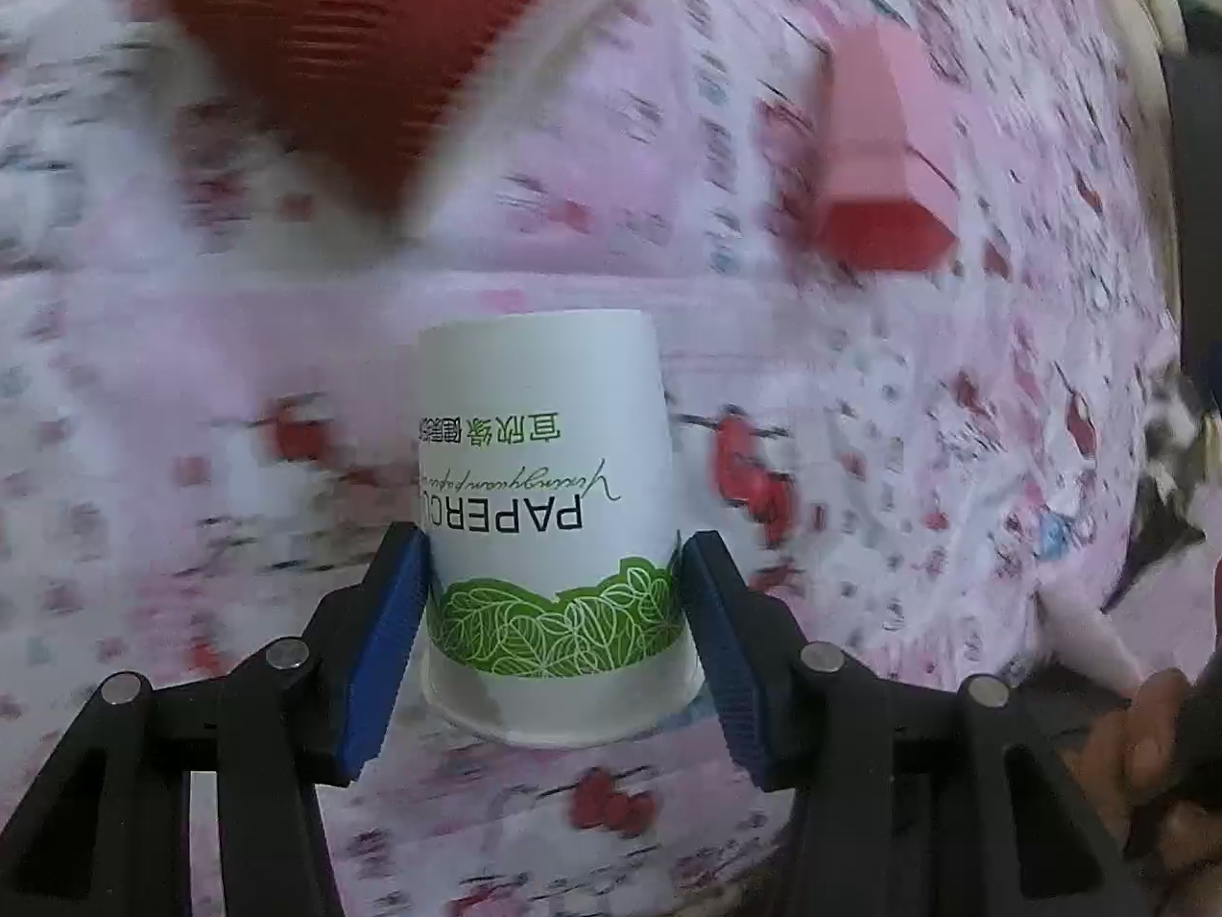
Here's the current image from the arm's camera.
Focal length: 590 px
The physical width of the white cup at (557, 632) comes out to 4.8 cm.
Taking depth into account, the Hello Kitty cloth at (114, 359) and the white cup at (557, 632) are 14.5 cm apart.
